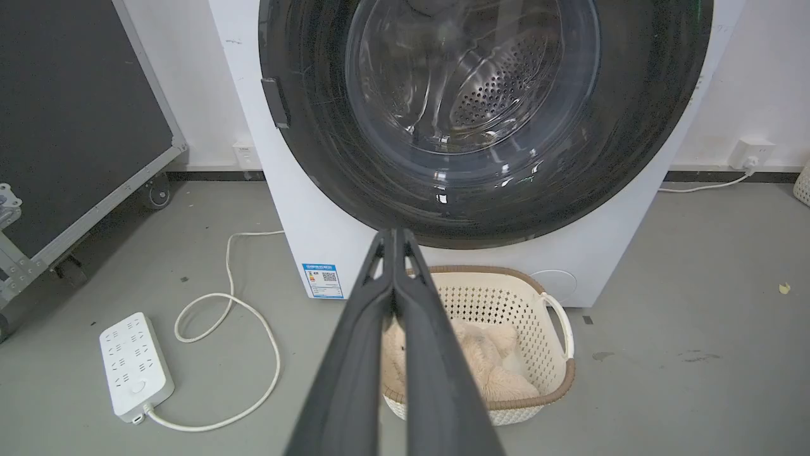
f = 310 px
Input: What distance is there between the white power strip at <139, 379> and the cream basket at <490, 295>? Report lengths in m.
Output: 0.689 meters
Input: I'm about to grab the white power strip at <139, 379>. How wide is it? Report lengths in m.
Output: 0.110 meters
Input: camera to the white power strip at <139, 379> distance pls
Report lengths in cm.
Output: 57.0 centimeters
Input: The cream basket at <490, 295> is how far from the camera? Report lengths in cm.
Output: 58.2 centimeters
